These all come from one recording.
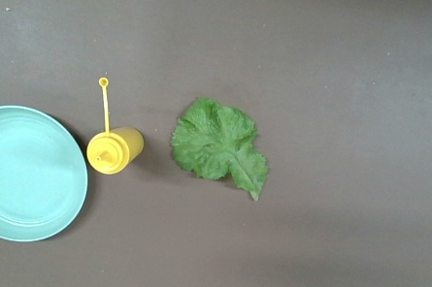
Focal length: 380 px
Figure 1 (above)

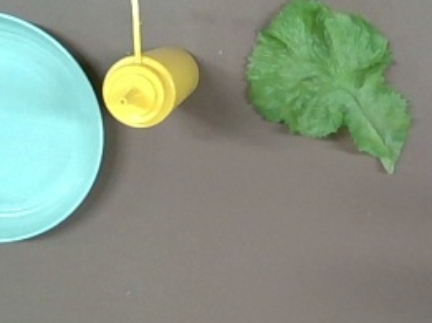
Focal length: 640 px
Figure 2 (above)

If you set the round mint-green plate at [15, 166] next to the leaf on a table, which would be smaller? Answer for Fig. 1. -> leaf
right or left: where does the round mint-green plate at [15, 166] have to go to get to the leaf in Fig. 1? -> right
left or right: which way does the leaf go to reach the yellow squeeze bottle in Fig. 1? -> left
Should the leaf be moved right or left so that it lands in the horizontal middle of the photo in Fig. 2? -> left
